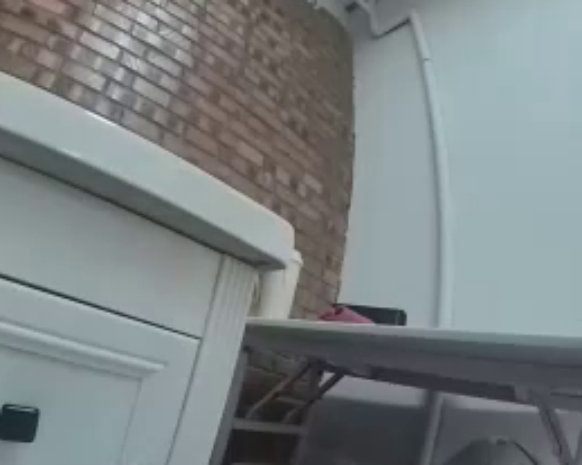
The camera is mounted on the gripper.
Tell me the distance from the viewpoint to the point at <416, 232>. Roughly is fine. Use a full sentence.
=> The point at <416, 232> has a depth from the camera of 5ft.
What's the camera's distance to the point at <329, 400>? Roughly is fine. Use a full sentence.
=> The point at <329, 400> sits 4ft from the camera.
Quick check: how far is the point at <347, 135> from the point at <212, 221>? Roughly is fine. Use a full sentence.
=> The estimated distance from the point at <212, 221> to the point at <347, 135> is 5ft.
Give me the range from the camera to the point at <212, 221>. Roughly is fine. Use a full sentence.
=> The point at <212, 221> appears at a camera distance of 1ft.
depth of the point at <407, 230>
Roughly is fine. Use a full sentence.
=> In this image, the depth of the point at <407, 230> is roughly 5ft.
distance from the small square black knob near <14, 423> to the point at <329, 400>? Roughly is fine. Use a full sentence.
=> The 3D distance between the small square black knob near <14, 423> and the point at <329, 400> comes to 4ft.
Report the point-to-point distance between the point at <104, 423> and the point at <396, 239>. Roughly is fine. Use a full sentence.
=> The Euclidean distance from the point at <104, 423> to the point at <396, 239> measures 5ft.
How far into the scene is the point at <396, 239>, counting from the camera? Roughly is fine. Use a full sentence.
=> Seen from the camera, the point at <396, 239> lies at a depth of 5ft.
